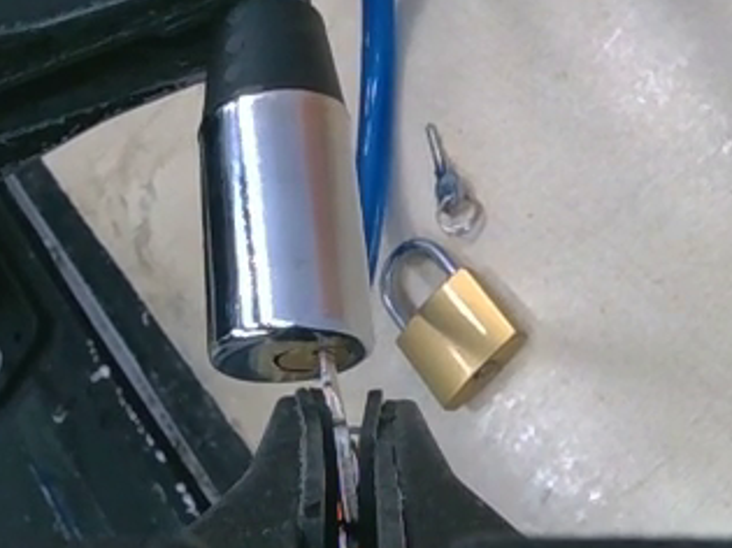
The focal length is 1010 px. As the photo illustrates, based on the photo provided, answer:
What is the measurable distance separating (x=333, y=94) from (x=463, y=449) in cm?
20.4

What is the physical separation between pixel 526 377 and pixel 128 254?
20.6 cm

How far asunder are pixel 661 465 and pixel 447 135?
13.2 centimetres

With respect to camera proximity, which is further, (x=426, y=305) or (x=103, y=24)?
(x=426, y=305)

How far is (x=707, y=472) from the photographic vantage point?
29.2 cm

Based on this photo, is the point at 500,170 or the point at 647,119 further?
the point at 500,170

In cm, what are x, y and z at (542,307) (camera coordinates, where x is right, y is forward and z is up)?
(5.7, 32.8, -1.0)

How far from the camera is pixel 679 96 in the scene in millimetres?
306

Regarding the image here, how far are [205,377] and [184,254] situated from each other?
0.176 feet

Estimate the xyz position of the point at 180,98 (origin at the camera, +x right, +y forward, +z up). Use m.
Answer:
(-0.083, 0.445, 0.078)

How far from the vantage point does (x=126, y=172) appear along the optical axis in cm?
46.0

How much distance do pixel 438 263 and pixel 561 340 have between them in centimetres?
5.3

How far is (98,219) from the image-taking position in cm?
46.9

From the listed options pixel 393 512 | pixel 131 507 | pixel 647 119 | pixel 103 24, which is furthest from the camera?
pixel 131 507

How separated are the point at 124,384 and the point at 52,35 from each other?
0.301 m

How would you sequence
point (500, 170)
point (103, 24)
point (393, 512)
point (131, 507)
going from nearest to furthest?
1. point (393, 512)
2. point (103, 24)
3. point (500, 170)
4. point (131, 507)

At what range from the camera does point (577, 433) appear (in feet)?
1.039

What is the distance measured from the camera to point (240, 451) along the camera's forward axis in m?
0.400

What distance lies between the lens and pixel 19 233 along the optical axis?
1.622 ft

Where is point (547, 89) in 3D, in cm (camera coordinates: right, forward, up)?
(6.0, 33.3, 6.2)

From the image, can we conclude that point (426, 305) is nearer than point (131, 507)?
Yes

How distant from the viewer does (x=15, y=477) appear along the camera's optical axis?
47.5 cm

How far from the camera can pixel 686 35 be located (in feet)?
1.004
